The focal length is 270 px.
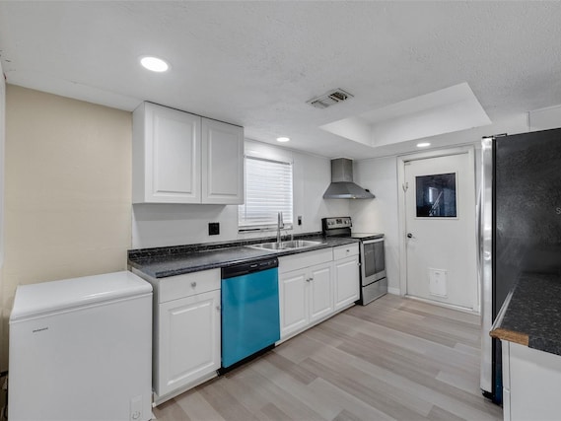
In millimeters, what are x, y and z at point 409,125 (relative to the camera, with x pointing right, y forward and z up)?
(1516, 3182, 995)

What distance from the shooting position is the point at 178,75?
1.68 m

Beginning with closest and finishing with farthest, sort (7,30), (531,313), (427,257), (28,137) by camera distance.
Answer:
(531,313) → (7,30) → (28,137) → (427,257)

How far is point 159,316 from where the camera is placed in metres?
1.75

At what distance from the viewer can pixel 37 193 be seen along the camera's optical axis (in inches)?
72.2

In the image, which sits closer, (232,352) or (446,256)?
(232,352)

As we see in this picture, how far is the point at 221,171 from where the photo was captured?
250 cm

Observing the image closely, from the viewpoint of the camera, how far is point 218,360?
206 cm

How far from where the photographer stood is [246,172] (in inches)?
124

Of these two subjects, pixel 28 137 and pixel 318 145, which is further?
pixel 318 145

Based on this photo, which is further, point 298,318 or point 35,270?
point 298,318

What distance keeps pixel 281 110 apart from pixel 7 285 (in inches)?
90.3

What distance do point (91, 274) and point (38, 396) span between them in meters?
0.85

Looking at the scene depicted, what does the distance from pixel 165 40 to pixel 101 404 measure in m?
2.00

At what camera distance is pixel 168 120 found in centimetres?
215

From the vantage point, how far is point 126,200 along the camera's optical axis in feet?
7.27

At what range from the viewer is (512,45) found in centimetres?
143

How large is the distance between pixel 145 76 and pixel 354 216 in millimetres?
3739

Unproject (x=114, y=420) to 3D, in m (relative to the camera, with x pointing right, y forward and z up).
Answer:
(-0.96, 1.54, -1.22)

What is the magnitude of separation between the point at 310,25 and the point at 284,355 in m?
2.47

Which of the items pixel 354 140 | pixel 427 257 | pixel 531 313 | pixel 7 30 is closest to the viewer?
pixel 531 313

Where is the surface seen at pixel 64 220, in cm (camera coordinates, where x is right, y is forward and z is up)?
(-157, 193, -7)

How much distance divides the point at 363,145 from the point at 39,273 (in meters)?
3.44
